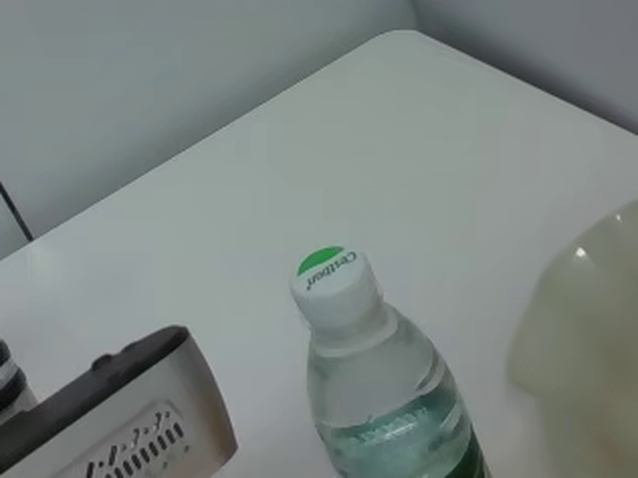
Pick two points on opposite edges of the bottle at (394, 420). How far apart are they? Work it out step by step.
Real size ≈ 5.8 cm
Edges: (326, 449), (458, 394)
Size in pixels = √((458 - 326)² + (449 - 394)²) = 143 px
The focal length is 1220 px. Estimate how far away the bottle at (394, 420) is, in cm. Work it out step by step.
Depth = focal length · real size / size in pixels = 1220 · 5.8 / 143 = 49.5 cm
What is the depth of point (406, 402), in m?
0.478
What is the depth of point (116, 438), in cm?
41.0
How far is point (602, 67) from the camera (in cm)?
76.5
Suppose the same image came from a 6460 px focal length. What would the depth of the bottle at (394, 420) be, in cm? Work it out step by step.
Depth = focal length · real size / size in pixels = 6460 · 5.8 / 143 = 262.0 cm
